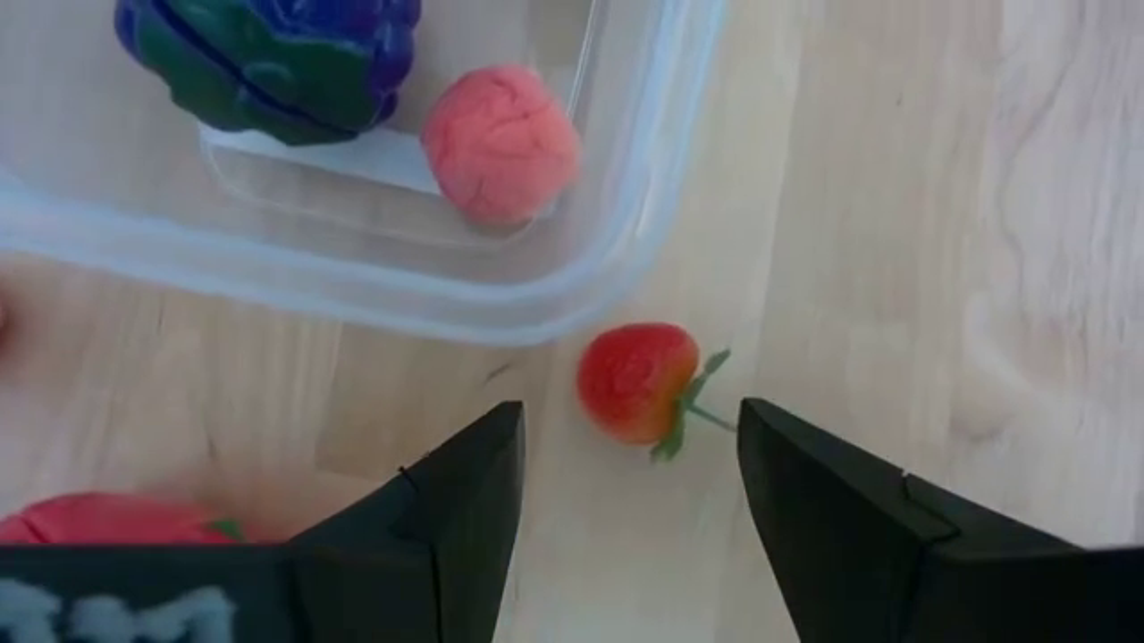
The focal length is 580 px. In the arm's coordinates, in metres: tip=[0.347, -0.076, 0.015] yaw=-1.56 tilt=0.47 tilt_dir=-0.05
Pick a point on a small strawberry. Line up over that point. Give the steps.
Small strawberry: at (639, 383)
Where the gripper would land: (623, 420)
Gap right in the picture ≈ 0.003 m
Gap up in the picture ≈ 0.008 m
Picture right, in the arm's axes = (cos(yaw), sin(yaw)) = (cos(-1.56), sin(-1.56)) = (0.011, -1.000)
Picture up, in the arm's axes = (-sin(yaw), cos(yaw)) = (1.000, 0.011)
Move = gap right × picture right + gap up × picture up = 0.003 × (0.011, -1.000) + 0.008 × (1.000, 0.011) = (0.008, -0.003) m
Target = tip + move = (0.347, -0.076) + (0.008, -0.003) = (0.355, -0.079) m
Length of the move = √(0.008² + (-0.003)²) = 0.009 m
Already lined up (within 0.02 m)? 0.009 < 0.02, so yes
